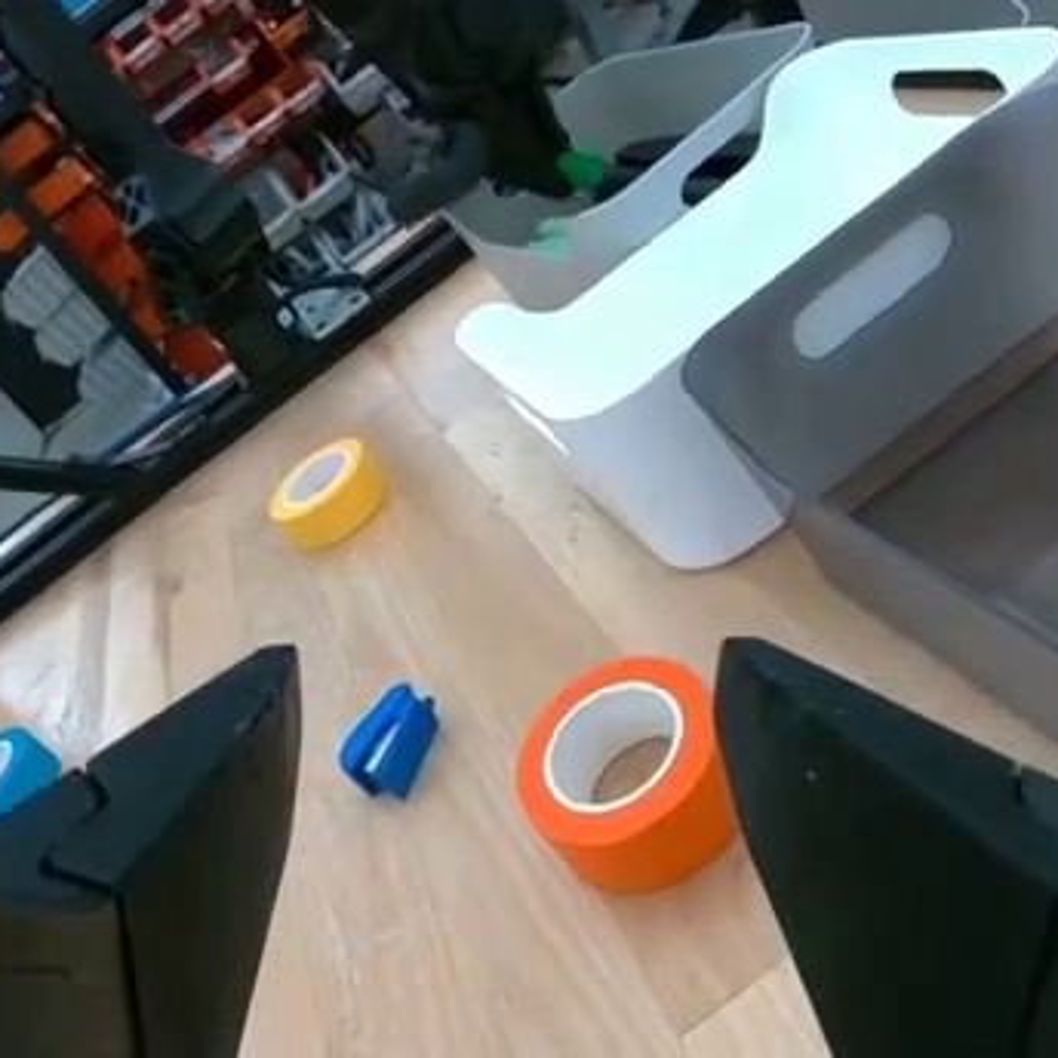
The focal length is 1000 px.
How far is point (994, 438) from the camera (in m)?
0.308
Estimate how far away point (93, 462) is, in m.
0.743
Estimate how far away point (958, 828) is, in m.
0.065
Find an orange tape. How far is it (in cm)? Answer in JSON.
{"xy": [635, 841], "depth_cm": 25.4}
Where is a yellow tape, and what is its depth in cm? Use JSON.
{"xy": [327, 499], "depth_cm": 51.0}
